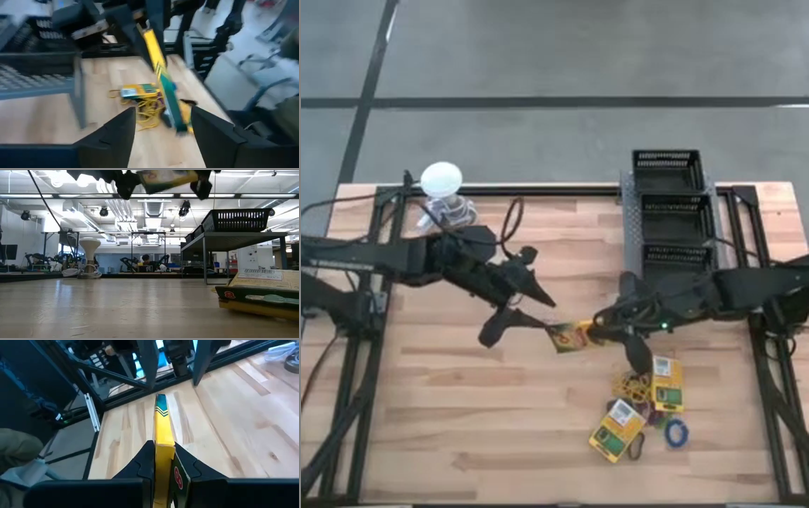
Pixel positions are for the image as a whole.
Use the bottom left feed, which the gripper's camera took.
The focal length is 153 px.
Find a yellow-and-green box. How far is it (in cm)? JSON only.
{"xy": [162, 431], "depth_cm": 9.6}
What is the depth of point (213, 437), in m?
0.370
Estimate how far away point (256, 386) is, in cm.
42.2
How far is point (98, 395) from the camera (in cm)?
61.0
